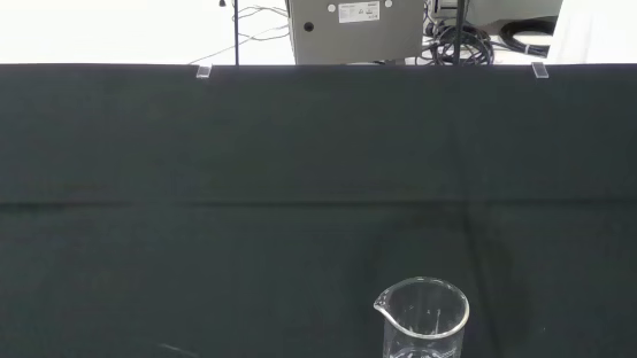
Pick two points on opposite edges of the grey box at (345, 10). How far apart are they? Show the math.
Real size: about 43.4 cm
Edges: (288, 10), (423, 10)
Size in pixels = 423 - 288 = 135 px
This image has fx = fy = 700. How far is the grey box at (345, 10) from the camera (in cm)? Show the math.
Depth = focal length * real size / size in pixels = 700 * 43.4 / 135 = 225.0 cm
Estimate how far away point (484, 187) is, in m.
0.83
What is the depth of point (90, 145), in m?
0.88
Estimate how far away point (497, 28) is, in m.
2.90
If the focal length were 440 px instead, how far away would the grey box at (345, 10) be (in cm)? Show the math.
Depth = focal length * real size / size in pixels = 440 * 43.4 / 135 = 141.5 cm
